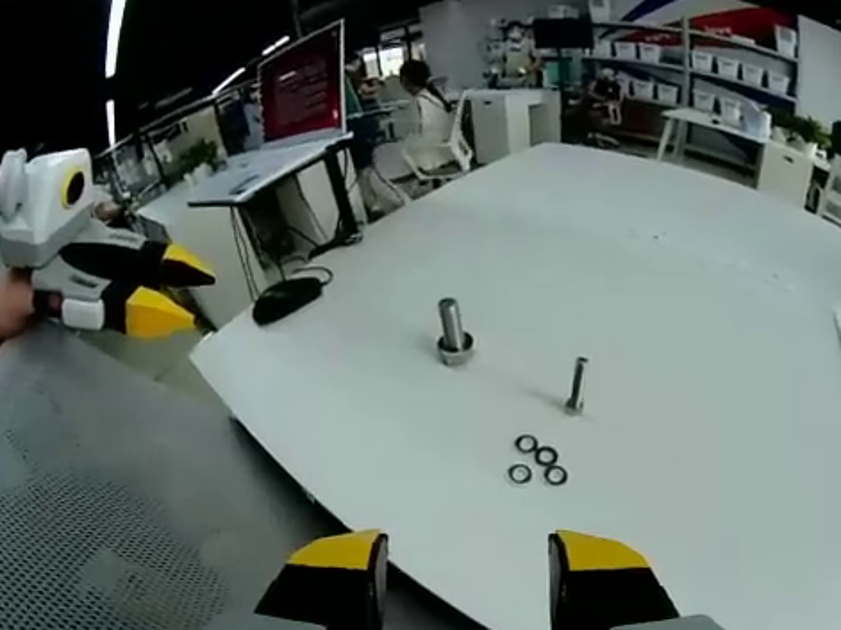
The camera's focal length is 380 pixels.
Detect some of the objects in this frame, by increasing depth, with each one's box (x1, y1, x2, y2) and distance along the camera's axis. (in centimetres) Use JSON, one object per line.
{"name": "black computer mouse", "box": [252, 277, 323, 325], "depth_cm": 50.1}
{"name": "computer monitor", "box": [259, 21, 346, 145], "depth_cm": 57.9}

